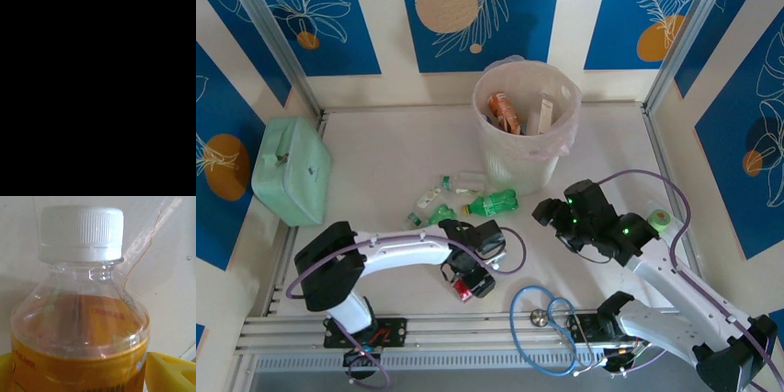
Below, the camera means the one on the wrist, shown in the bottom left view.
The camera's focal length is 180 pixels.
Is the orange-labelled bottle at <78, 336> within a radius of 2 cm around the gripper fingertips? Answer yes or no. no
